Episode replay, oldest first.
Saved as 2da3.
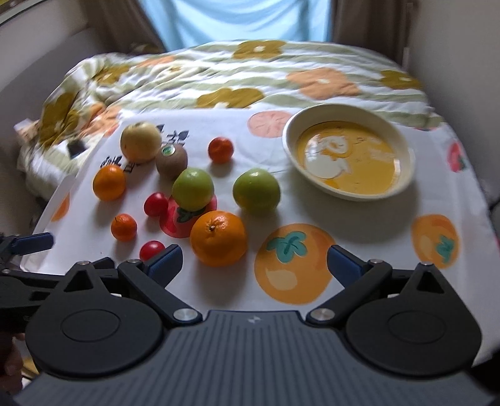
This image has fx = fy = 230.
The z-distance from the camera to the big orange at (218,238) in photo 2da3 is 9 inches.
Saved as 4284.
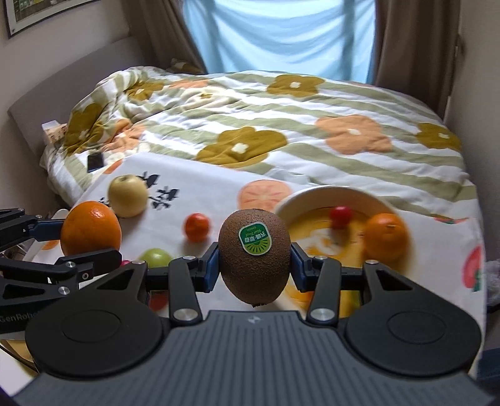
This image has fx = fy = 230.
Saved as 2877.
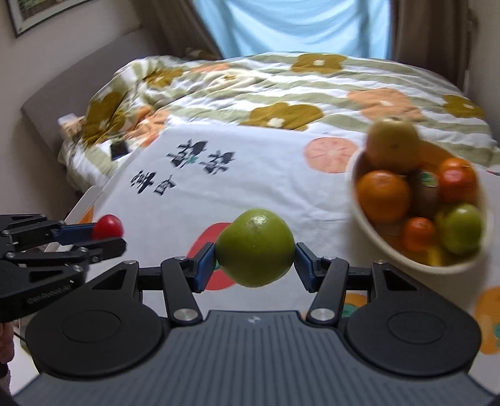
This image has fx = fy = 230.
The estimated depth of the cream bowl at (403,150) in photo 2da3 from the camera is 12 inches.
